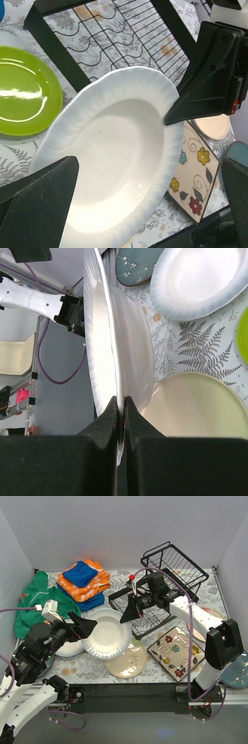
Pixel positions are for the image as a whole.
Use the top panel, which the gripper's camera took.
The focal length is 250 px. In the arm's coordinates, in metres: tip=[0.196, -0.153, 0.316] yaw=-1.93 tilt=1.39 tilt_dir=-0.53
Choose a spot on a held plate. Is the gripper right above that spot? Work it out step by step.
Held plate: at (114, 168)
Spot straight below the gripper: (10, 210)
Offset right in the image ≈ 0.057 m
Offset up in the image ≈ 0.035 m
Image right, in the arm's axes = (cos(yaw), sin(yaw)) = (cos(-1.93), sin(-1.93)) = (-0.352, -0.936)
Image up, in the arm's axes = (-sin(yaw), cos(yaw)) = (0.936, -0.352)
Move = offset right × image right + offset up × image up = 0.057 × (-0.352, -0.936) + 0.035 × (0.936, -0.352) = (0.013, -0.066) m
Target = tip + move = (0.196, -0.153) + (0.013, -0.066) = (0.209, -0.219) m
Distance to move = √(0.013² + (-0.066)²) = 0.067 m
Lined up (within 0.02 m)? 0.067 ≥ 0.02, so no
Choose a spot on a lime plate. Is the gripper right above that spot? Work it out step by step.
Lime plate: at (6, 98)
Spot straight below the gripper: (10, 210)
Offset right in the image ≈ -0.043 m
Offset up in the image ≈ 0.162 m
Image right, in the arm's axes = (cos(yaw), sin(yaw)) = (cos(-1.93), sin(-1.93)) = (-0.352, -0.936)
Image up, in the arm's axes = (-sin(yaw), cos(yaw)) = (0.936, -0.352)
Move = offset right × image right + offset up × image up = -0.043 × (-0.352, -0.936) + 0.162 × (0.936, -0.352) = (0.167, -0.017) m
Target = tip + move = (0.196, -0.153) + (0.167, -0.017) = (0.363, -0.170) m
Distance to move = √(0.167² + (-0.017)²) = 0.168 m
Lined up (within 0.02 m)? 0.168 ≥ 0.02, so no
